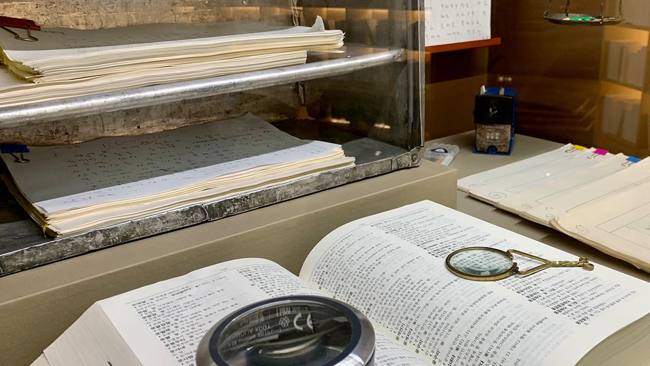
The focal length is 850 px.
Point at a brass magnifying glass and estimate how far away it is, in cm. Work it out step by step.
Location: (501, 264)
Opposite edges: (445, 264), (593, 265)
Size in the image = √((593 − 445)² + (265 − 264)²) = 148 px
True size ≈ 11.3 cm
Distance from the camera = focal length × true size / size in the image = 850 × 11.3 / 148 = 64.9 cm
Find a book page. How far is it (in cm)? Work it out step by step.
Location: (476, 314)
Opposite edges: (312, 253), (603, 338)
Size in the image = √((603 − 312)² + (338 − 253)²) = 303 px
True size ≈ 21.9 cm
Distance from the camera = focal length × true size / size in the image = 850 × 21.9 / 303 = 61.4 cm
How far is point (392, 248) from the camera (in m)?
0.67
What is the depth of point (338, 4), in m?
0.85
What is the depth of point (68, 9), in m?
0.76
